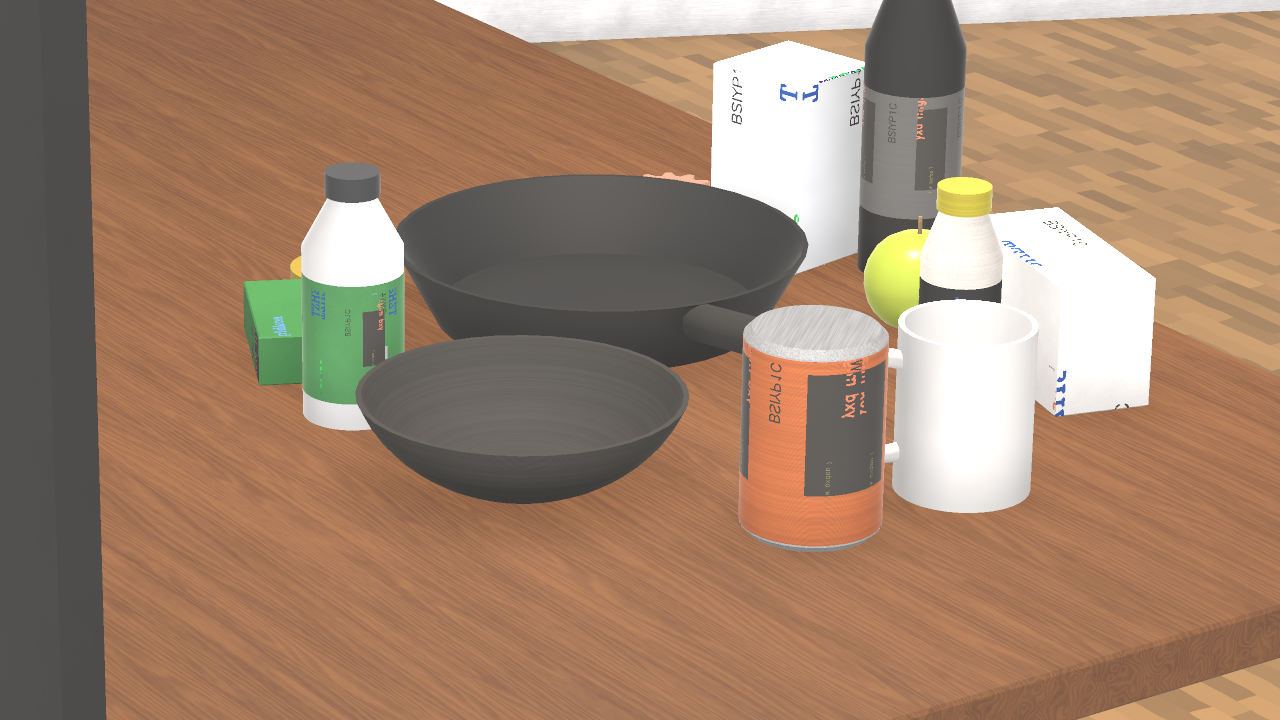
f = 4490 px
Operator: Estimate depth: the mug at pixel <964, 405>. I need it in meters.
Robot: 2.32
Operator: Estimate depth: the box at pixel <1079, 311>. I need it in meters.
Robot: 2.45
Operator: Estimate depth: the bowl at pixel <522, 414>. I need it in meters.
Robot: 2.43
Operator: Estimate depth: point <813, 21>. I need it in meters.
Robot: 5.59
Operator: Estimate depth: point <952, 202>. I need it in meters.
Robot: 2.43
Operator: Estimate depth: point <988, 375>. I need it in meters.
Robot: 2.31
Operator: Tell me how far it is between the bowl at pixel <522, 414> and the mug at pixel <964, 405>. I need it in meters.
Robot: 0.26
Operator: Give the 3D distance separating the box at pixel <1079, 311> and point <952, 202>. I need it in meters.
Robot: 0.10
